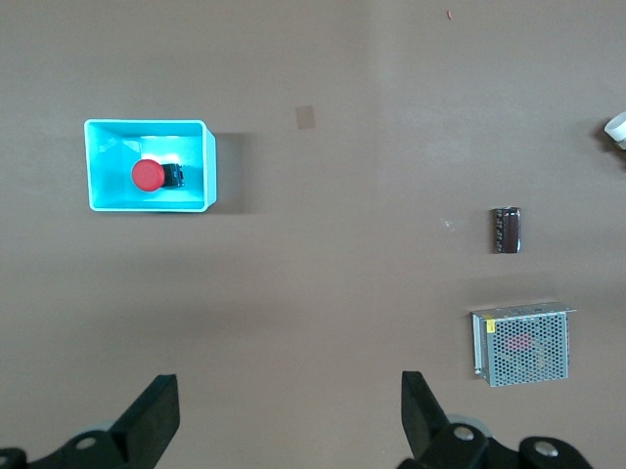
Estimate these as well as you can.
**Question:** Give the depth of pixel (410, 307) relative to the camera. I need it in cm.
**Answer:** About 54.9 cm

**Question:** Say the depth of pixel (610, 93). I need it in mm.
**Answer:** About 510 mm

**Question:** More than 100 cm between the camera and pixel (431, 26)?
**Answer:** No

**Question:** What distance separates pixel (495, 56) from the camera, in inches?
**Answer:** About 19.8 in

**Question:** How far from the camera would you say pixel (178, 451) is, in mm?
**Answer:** About 580 mm

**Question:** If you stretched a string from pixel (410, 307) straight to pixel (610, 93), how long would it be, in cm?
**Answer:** About 39.8 cm

